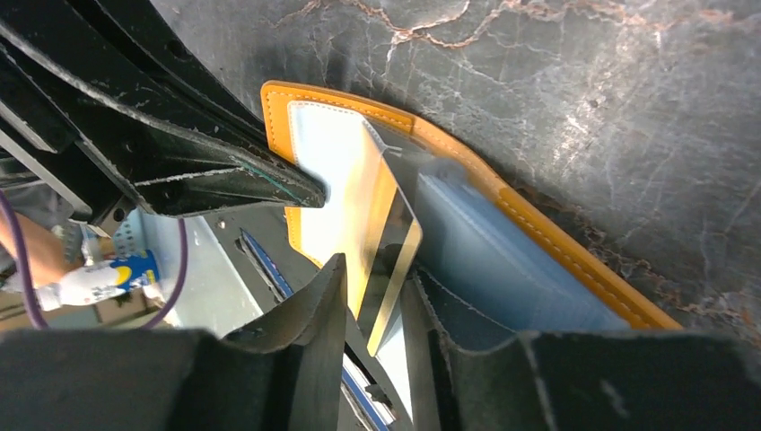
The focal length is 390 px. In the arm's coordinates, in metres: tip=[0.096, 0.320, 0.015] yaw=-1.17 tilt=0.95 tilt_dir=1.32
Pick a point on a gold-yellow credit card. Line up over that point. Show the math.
Gold-yellow credit card: at (377, 242)
Going straight down, the gripper lands at: (374, 260)
Offset right in the picture: about 0.012 m
Offset up in the picture: about 0.015 m
Picture right, in the arm's axes = (cos(yaw), sin(yaw)) = (cos(-1.17), sin(-1.17)) = (0.390, -0.921)
Picture up, in the arm's axes = (-sin(yaw), cos(yaw)) = (0.921, 0.390)
Move = offset right * picture right + offset up * picture up = 0.012 * (0.390, -0.921) + 0.015 * (0.921, 0.390) = (0.018, -0.005) m
Goal = tip + move = (0.096, 0.320) + (0.018, -0.005) = (0.114, 0.315) m
Distance to move = sqrt(0.018^2 + (-0.005)^2) = 0.019 m
Lined up before moving (within 0.02 m)? 0.019 < 0.02, so yes
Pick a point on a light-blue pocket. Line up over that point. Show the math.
Light-blue pocket: at (502, 251)
Going straight down, the gripper lands at: (374, 260)
Offset right in the picture: about 0.059 m
Offset up in the picture: about 0.028 m
Picture right, in the arm's axes = (cos(yaw), sin(yaw)) = (cos(-1.17), sin(-1.17)) = (0.390, -0.921)
Picture up, in the arm's axes = (-sin(yaw), cos(yaw)) = (0.921, 0.390)
Move = offset right * picture right + offset up * picture up = 0.059 * (0.390, -0.921) + 0.028 * (0.921, 0.390) = (0.049, -0.043) m
Goal = tip + move = (0.096, 0.320) + (0.049, -0.043) = (0.145, 0.277) m
Distance to move = sqrt(0.049^2 + (-0.043)^2) = 0.065 m
Lined up before moving (within 0.02 m)? 0.065 >= 0.02, so no
